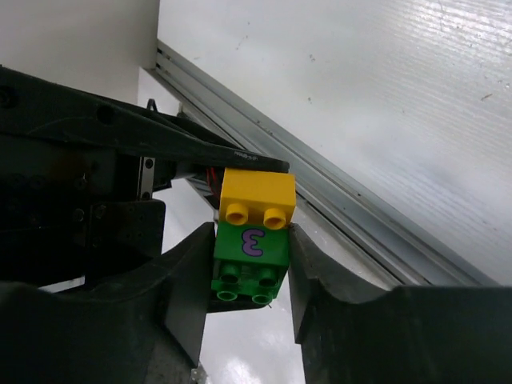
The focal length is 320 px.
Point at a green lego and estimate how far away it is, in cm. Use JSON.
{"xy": [251, 259], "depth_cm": 12.7}
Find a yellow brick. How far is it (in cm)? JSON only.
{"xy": [257, 198], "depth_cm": 13.0}
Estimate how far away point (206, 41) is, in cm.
46.1
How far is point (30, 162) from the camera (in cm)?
12.6
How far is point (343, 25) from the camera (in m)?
0.28
